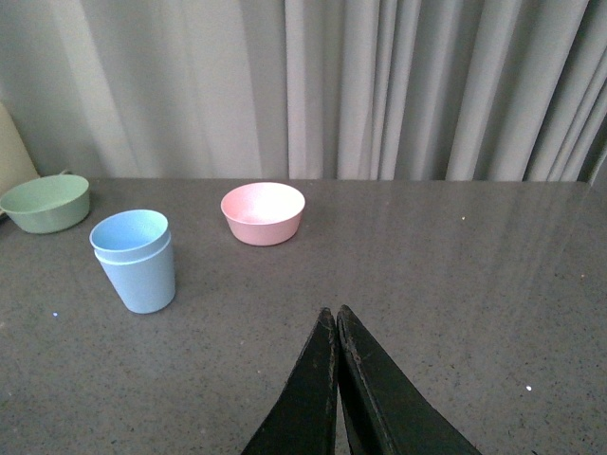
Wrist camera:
Depth estimate for the surface at (x=243, y=44), please.
576mm

Need the closer of the surface at (x=101, y=410) and the surface at (x=385, y=29) to the camera.
the surface at (x=101, y=410)

Find out if the surface at (x=5, y=147) is farther than 970mm from the camera
no

What's the 3D distance the surface at (x=243, y=44) to the surface at (x=101, y=410)?
517mm

